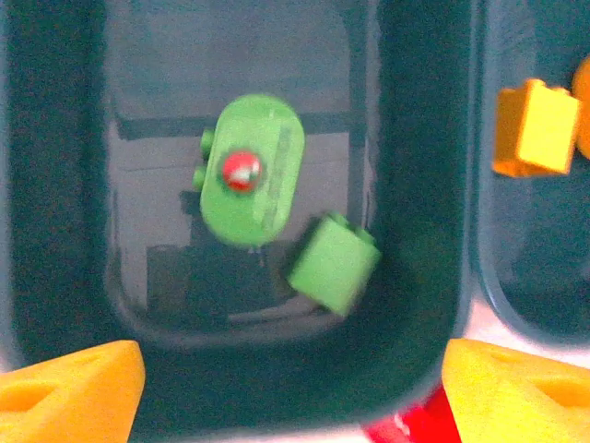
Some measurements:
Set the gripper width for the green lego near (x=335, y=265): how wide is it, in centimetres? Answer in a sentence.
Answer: The real-world width of the green lego near (x=335, y=265) is close to 3.6 centimetres.
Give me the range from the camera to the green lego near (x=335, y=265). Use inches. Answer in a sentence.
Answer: Seen from the camera, the green lego near (x=335, y=265) lies at a depth of 7.0 inches.
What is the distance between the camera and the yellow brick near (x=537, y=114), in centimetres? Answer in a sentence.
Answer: The camera sees the yellow brick near (x=537, y=114) at a depth of 17.9 centimetres.
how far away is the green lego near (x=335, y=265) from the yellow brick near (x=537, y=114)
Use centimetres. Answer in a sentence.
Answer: The 3D distance between the yellow brick near (x=537, y=114) and the green lego near (x=335, y=265) comes to 12.6 centimetres.
